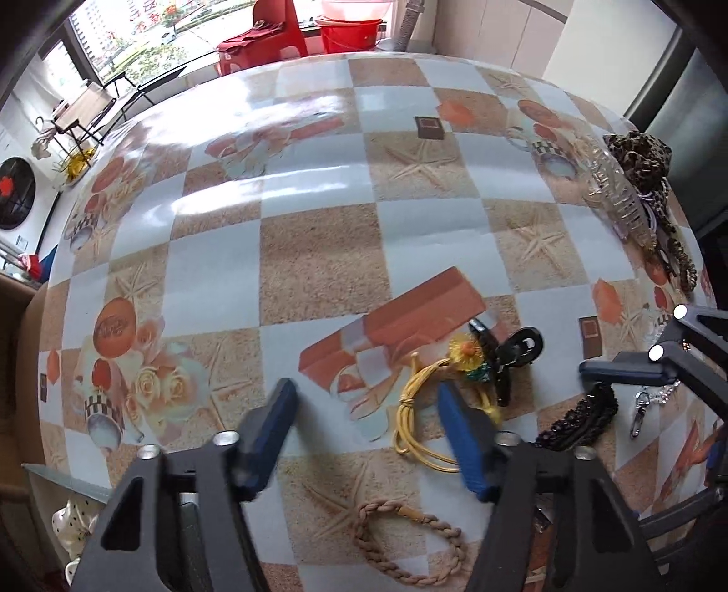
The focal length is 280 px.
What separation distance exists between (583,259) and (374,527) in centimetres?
20.0

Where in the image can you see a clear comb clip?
[624,201]

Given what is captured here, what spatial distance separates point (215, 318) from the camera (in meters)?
0.132

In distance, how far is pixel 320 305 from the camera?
0.134m

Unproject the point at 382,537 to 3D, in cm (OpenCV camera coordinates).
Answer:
(0.7, 10.8, 10.2)

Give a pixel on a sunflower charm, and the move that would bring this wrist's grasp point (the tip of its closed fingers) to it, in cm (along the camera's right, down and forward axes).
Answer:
(412, 410), offset (2.0, 1.0, -1.2)

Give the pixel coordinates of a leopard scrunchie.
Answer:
[637,150]

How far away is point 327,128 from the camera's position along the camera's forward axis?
166 millimetres

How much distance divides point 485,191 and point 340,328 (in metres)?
0.123

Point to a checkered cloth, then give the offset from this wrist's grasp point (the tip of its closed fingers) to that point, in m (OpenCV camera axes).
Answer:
(319,255), offset (-0.025, -0.063, 0.011)

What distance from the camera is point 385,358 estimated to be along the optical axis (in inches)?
5.01

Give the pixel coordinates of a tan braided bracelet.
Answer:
(410,542)

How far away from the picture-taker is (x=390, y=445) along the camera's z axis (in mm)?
116

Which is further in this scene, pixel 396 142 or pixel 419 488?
pixel 396 142

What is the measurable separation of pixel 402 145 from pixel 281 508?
0.222 meters

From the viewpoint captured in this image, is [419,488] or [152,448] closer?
[152,448]

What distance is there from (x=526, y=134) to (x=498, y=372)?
7.82 inches

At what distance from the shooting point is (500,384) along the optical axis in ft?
0.367

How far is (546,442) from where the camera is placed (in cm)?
11.2

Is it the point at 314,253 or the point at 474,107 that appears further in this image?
the point at 474,107

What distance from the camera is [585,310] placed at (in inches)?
5.30

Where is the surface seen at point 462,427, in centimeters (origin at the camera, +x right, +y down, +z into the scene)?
(3.2, 4.0, 8.6)
